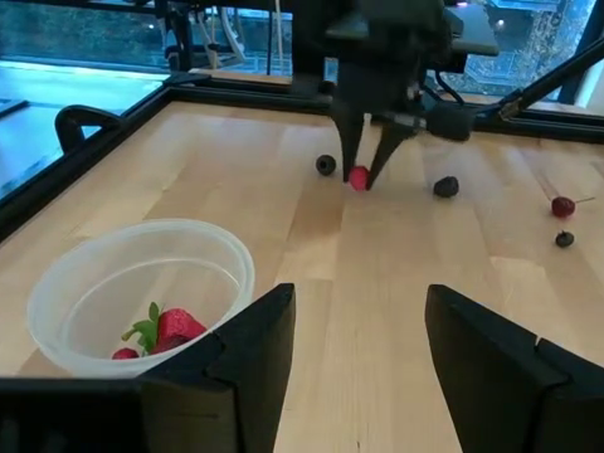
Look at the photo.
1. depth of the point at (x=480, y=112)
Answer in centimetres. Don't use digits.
sixty-one centimetres
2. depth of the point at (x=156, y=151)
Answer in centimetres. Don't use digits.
fifty-two centimetres
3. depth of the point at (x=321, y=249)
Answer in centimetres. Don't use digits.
thirty-seven centimetres
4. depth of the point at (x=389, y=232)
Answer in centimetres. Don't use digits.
forty centimetres
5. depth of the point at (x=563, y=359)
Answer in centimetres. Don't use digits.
six centimetres
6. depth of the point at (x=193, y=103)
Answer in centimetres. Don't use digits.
sixty-six centimetres
